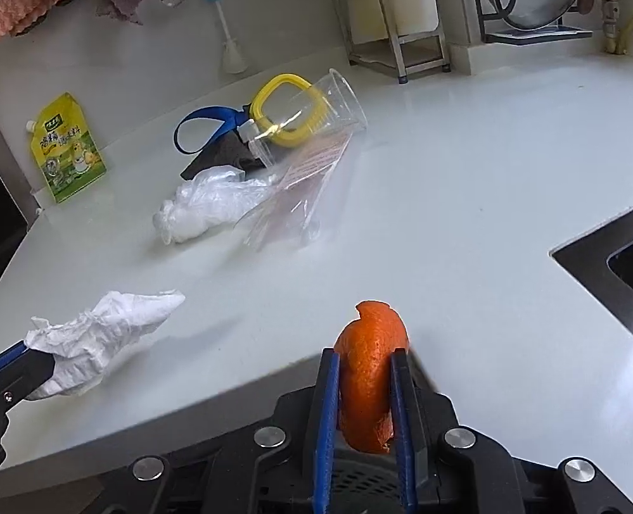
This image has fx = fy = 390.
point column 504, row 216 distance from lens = 22.1 cm
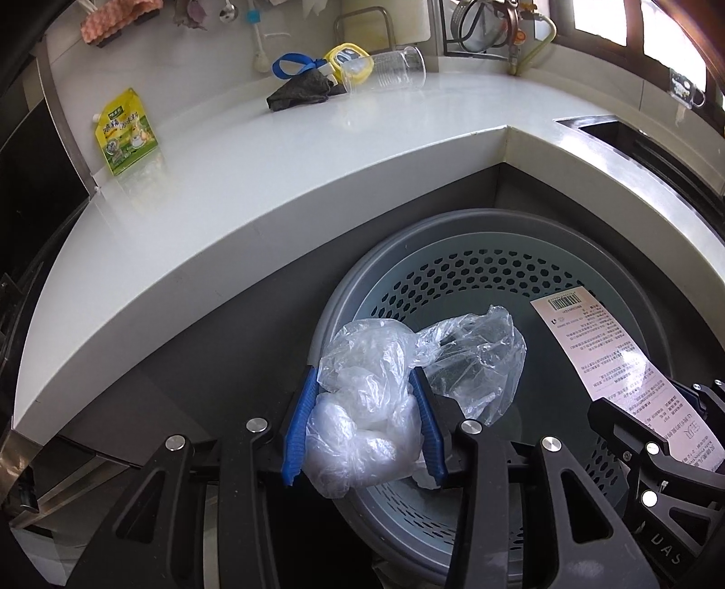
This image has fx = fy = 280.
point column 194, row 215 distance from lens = 13.7 cm
